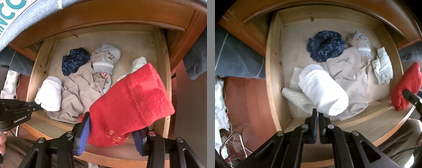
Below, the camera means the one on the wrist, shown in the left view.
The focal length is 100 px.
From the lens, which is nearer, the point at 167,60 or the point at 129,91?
the point at 129,91

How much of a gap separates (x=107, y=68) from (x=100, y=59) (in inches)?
1.12

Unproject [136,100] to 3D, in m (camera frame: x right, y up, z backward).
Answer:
(0.024, -0.012, -0.070)

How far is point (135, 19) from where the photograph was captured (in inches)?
4.67

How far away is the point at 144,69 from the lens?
7.3cm

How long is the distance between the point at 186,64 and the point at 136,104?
197 millimetres

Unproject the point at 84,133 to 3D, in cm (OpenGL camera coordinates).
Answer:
(-1.8, -4.4, -8.2)

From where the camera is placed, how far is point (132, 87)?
2.88 inches

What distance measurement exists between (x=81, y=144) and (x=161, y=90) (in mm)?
75

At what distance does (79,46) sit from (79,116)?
235mm

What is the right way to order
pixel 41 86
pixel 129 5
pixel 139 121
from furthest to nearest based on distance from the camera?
pixel 41 86 > pixel 129 5 > pixel 139 121

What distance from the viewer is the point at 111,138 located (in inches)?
3.48

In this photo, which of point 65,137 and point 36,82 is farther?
point 36,82

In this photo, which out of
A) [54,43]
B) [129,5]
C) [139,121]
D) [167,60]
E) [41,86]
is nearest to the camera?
[139,121]

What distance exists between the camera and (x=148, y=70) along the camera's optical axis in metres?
0.07

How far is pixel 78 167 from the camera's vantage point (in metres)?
0.27

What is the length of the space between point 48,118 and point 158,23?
0.30 m

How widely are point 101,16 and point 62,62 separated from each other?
0.20 m

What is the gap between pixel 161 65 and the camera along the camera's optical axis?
19.1cm

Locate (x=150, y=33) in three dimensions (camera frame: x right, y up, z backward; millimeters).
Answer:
(148, 166, -268)

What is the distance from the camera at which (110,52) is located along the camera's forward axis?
0.810ft

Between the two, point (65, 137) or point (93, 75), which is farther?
point (93, 75)

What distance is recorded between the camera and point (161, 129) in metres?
0.15
